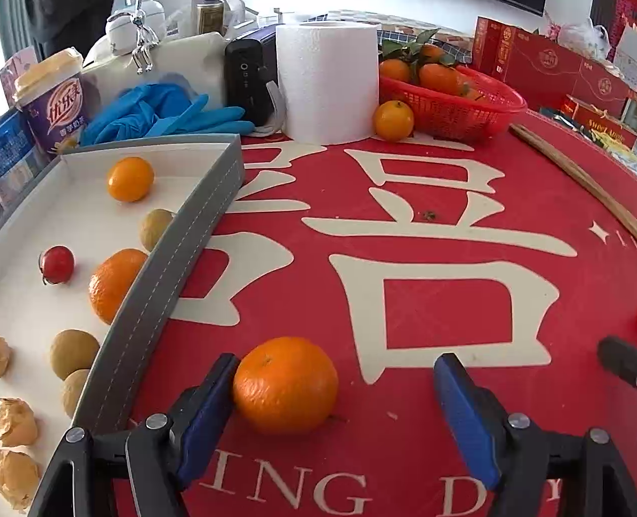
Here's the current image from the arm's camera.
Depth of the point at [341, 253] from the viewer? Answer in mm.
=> 163 mm
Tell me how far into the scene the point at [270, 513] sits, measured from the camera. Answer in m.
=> 0.082 m
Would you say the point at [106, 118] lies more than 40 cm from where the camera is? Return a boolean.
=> False
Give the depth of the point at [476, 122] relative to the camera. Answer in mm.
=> 225 mm
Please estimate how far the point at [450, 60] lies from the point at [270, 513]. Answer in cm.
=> 35.3 cm
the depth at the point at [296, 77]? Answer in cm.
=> 20.5 cm
